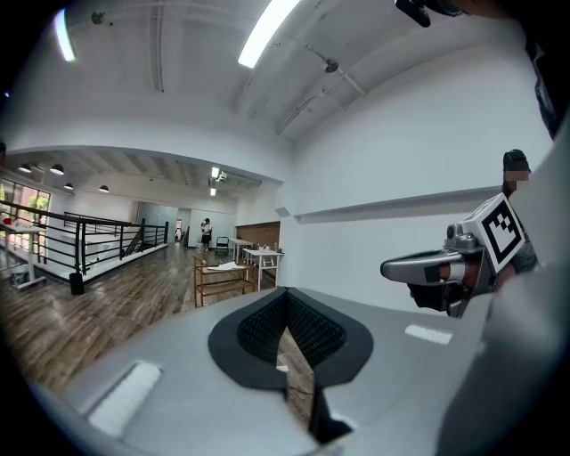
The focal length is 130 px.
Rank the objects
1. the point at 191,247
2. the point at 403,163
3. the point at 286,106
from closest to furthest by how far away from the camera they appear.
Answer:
the point at 403,163 < the point at 286,106 < the point at 191,247

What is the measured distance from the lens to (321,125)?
2026mm

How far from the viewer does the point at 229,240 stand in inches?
244.36

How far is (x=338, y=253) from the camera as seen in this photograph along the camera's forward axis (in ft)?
5.63

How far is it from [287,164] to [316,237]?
5.131 ft

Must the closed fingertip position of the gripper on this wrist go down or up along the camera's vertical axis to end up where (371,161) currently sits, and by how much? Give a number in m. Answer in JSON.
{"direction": "up", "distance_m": 0.755}

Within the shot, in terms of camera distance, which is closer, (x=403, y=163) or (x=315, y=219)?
(x=403, y=163)

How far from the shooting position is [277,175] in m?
2.44

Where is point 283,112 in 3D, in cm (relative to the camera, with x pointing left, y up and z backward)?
(5.6, 207.3, -207.4)

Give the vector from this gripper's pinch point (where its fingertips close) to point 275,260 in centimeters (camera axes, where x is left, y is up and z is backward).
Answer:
(23.8, -71.5, -262.6)

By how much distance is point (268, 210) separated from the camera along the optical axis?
3589mm

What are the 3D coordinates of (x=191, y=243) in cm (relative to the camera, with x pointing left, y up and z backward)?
(455.0, -94.4, -556.5)

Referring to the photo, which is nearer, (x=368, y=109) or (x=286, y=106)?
(x=368, y=109)

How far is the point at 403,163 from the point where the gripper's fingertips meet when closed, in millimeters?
1567

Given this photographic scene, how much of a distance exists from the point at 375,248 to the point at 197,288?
2.00 m

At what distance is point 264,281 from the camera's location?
2912 millimetres

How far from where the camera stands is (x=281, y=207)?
2.45 m

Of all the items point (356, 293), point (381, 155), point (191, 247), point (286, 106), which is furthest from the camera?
point (191, 247)

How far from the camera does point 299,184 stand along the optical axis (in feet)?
7.81

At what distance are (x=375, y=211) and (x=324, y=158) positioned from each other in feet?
3.64

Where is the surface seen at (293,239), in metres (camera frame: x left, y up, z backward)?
(-0.125, -0.281, -2.434)

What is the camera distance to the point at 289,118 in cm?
206.6

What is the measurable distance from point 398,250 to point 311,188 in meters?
1.50

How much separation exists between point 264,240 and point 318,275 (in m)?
2.23

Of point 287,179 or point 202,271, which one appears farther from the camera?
point 287,179

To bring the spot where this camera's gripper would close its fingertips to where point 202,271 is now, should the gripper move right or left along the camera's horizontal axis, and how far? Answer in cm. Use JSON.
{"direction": "left", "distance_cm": 81.8}

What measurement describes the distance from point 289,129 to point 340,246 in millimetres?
2328
